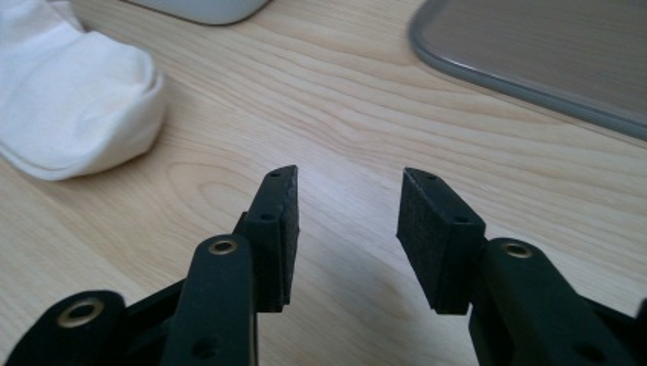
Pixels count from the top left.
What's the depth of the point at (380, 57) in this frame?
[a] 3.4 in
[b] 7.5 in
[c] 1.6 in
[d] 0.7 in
b
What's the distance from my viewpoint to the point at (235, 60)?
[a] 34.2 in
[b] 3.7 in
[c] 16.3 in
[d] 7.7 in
d
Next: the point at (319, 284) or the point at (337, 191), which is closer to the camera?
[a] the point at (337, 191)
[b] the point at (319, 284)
b
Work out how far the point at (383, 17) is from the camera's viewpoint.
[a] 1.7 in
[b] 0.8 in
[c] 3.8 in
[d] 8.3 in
d
